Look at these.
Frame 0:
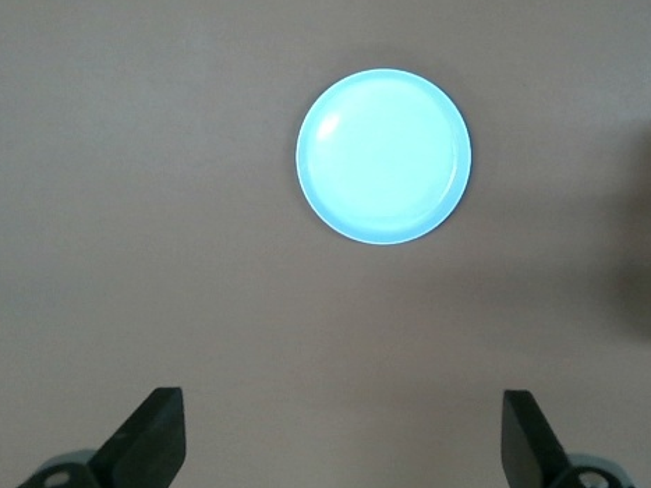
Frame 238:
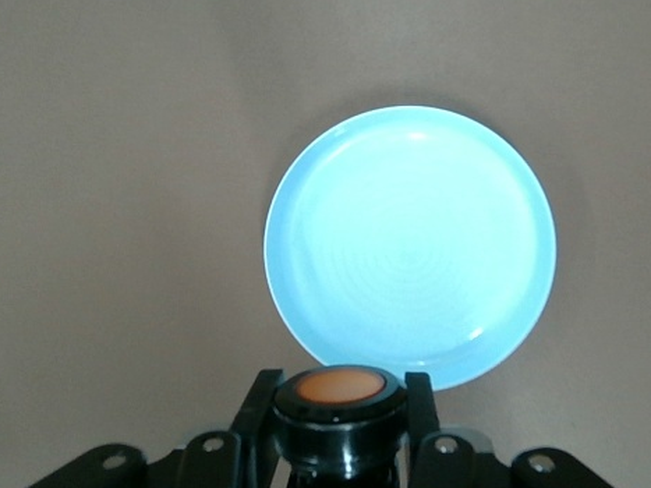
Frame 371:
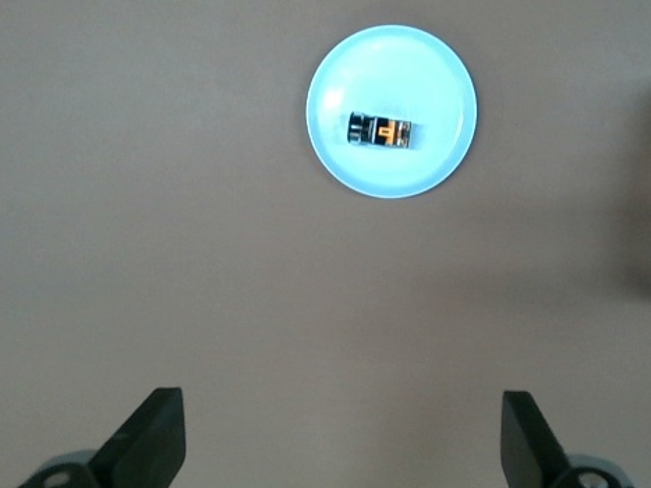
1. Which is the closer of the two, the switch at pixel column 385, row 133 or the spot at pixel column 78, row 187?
switch at pixel column 385, row 133
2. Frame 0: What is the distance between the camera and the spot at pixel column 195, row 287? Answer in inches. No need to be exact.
25
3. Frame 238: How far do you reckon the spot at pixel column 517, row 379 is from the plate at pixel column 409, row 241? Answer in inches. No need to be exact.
5
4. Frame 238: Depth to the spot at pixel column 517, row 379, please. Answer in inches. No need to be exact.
14
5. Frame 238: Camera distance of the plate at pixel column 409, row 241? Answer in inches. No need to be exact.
14
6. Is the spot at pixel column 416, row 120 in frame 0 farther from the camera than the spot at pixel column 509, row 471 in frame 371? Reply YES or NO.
YES.
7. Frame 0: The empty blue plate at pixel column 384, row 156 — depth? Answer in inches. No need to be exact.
23
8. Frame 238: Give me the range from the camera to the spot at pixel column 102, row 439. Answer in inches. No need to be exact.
16
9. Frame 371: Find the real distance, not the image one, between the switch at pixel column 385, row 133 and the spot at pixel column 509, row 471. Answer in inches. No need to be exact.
18
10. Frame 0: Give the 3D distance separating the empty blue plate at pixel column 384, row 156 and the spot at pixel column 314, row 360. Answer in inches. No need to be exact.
10
